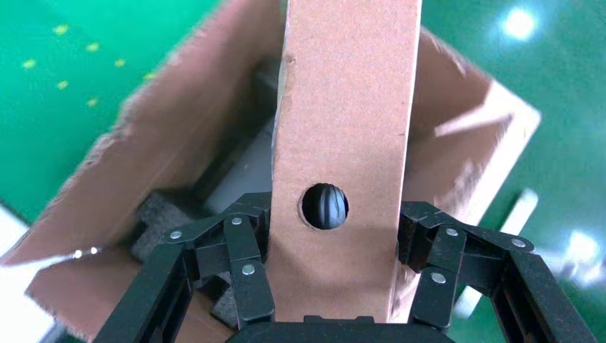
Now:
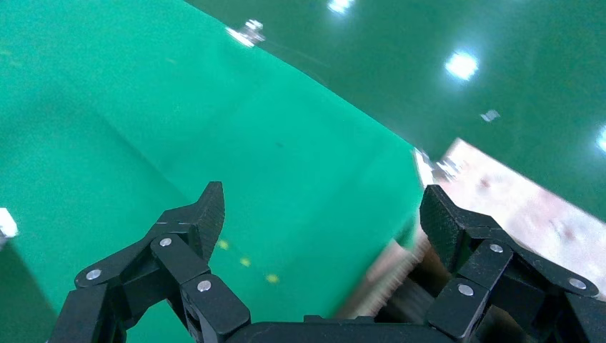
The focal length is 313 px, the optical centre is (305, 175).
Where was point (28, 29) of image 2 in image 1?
out of view
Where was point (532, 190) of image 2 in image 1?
out of view
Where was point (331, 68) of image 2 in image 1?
out of view
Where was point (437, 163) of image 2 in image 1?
out of view
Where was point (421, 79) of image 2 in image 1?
out of view
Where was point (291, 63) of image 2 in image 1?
out of view
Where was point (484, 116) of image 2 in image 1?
out of view
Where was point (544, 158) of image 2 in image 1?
out of view
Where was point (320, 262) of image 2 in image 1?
hidden
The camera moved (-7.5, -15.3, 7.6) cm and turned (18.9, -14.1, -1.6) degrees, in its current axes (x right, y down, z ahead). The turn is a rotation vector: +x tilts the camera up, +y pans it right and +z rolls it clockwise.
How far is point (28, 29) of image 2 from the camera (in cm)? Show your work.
Match in image 1: out of view, so can't triangulate
Depth ≈ 78.0 cm
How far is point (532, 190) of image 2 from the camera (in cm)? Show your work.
Match in image 1: out of view, so can't triangulate
Depth ≈ 46.4 cm
